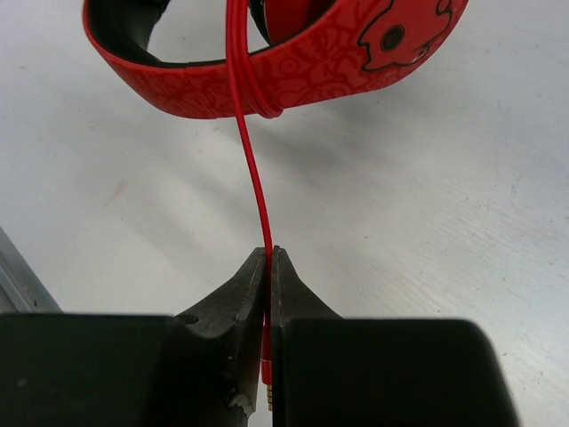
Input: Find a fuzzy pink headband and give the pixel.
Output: The camera can't see the fuzzy pink headband from here.
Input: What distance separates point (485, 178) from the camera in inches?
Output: I'd estimate 9.2 inches.
